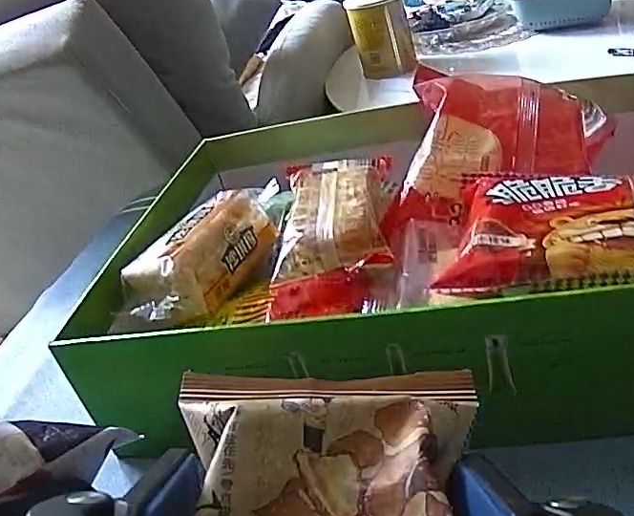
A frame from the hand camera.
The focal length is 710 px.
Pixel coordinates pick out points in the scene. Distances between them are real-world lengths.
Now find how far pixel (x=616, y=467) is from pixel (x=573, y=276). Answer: 73 mm.
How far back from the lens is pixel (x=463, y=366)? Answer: 241 mm.
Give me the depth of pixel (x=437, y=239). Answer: 311 mm.
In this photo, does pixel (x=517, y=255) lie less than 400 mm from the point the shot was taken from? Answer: Yes.
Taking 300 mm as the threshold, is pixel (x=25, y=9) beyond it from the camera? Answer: Yes.
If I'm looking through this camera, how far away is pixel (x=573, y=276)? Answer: 236 mm.
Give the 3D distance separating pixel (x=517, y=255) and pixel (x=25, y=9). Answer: 556 mm.
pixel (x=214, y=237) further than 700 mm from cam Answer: No.
